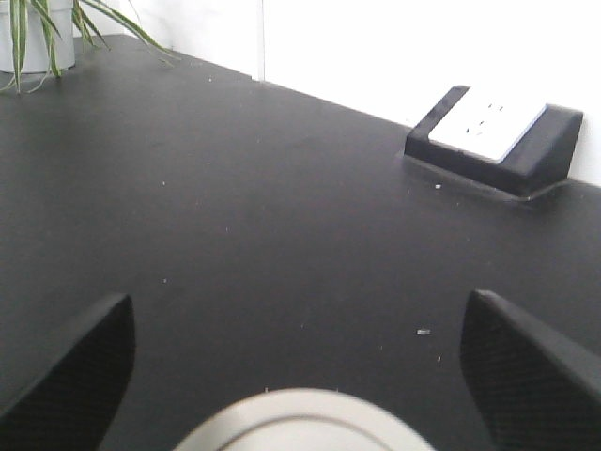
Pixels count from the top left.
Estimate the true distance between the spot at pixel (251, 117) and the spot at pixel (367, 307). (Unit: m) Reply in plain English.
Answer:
The distance from the spot at pixel (251, 117) to the spot at pixel (367, 307) is 0.436 metres.
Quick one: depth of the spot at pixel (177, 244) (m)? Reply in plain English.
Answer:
From the viewpoint of this photo, the spot at pixel (177, 244) is 0.371 metres away.
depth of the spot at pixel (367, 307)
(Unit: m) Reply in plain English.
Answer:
The spot at pixel (367, 307) is at a depth of 0.307 metres.
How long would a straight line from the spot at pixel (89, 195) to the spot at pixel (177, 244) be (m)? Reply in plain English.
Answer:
Going straight from the spot at pixel (89, 195) to the spot at pixel (177, 244) covers 0.133 metres.
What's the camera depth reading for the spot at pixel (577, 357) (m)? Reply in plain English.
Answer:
The spot at pixel (577, 357) lies at roughly 0.083 metres from the camera.
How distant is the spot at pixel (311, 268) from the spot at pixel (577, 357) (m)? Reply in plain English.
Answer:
In the real scene, the spot at pixel (577, 357) and the spot at pixel (311, 268) are separated by 0.268 metres, point to point.
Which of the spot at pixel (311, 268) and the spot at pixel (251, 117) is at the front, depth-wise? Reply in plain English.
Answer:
Of the spot at pixel (311, 268) and the spot at pixel (251, 117), the shallower in depth is the spot at pixel (311, 268).
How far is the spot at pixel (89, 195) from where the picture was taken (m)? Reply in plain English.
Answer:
The camera's distance to the spot at pixel (89, 195) comes out to 0.445 metres.
